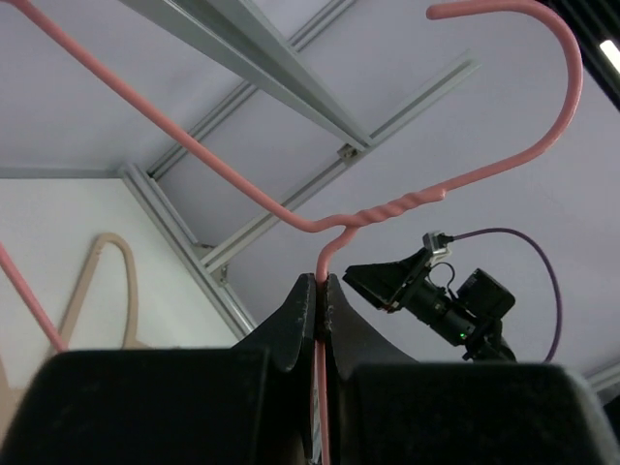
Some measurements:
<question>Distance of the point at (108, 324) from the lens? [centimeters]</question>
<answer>approximately 60.7 centimeters</answer>
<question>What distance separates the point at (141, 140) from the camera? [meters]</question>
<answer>approximately 0.848 meters</answer>
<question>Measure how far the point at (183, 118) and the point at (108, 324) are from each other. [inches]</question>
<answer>approximately 19.5 inches</answer>
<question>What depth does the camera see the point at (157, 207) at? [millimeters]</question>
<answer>approximately 862 millimeters</answer>
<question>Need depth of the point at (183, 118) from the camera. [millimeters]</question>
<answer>approximately 878 millimeters</answer>
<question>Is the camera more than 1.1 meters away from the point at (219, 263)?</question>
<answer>no</answer>
